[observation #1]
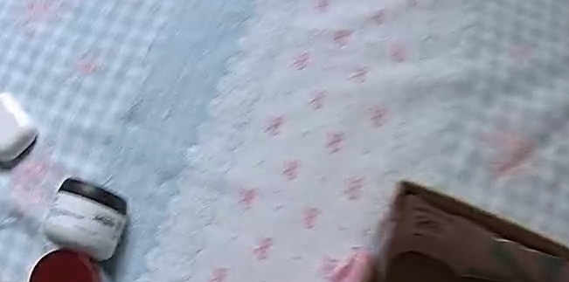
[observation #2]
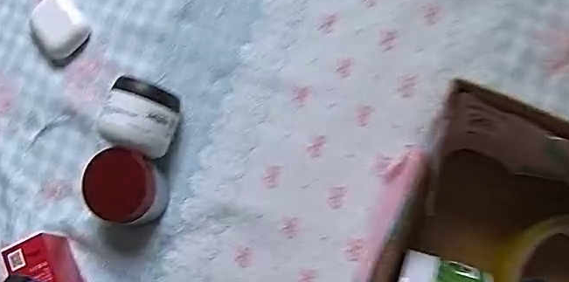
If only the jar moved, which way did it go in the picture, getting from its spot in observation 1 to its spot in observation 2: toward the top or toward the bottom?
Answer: toward the top
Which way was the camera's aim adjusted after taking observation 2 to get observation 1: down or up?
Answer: up
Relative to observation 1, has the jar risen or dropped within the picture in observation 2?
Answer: risen
